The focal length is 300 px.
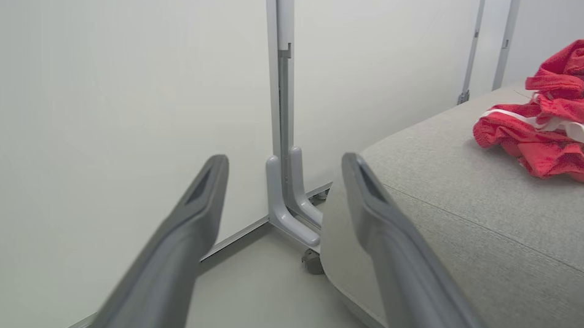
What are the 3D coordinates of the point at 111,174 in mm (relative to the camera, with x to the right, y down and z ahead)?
(-297, 16, 495)

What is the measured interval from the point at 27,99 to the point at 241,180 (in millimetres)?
409

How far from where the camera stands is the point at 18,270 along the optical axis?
448mm

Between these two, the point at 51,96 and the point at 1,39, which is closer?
the point at 1,39

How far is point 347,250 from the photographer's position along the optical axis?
493 mm

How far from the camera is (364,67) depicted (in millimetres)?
866

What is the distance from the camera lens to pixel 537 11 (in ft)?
3.188

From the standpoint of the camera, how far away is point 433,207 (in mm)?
383

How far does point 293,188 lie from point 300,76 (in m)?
0.297

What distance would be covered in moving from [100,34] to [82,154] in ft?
0.601

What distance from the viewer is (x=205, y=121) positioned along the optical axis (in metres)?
0.578

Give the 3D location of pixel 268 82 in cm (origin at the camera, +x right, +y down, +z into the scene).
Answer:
(-5.2, -18.2, 65.1)

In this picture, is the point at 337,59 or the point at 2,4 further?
the point at 337,59

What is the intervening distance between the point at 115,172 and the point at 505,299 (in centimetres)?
56.1

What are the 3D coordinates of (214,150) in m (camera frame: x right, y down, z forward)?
(-0.158, -0.029, 0.614)

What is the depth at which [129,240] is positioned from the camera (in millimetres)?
556

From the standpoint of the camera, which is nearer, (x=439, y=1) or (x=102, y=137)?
(x=102, y=137)

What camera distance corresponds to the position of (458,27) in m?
1.175

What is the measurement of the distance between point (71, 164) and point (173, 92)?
19.2 cm

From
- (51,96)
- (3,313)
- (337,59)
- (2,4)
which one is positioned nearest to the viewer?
(2,4)

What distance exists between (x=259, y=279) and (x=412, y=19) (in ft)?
2.992

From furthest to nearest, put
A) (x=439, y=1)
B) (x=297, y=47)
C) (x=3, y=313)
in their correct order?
(x=439, y=1) > (x=297, y=47) > (x=3, y=313)

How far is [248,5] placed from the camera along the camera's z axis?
0.556m
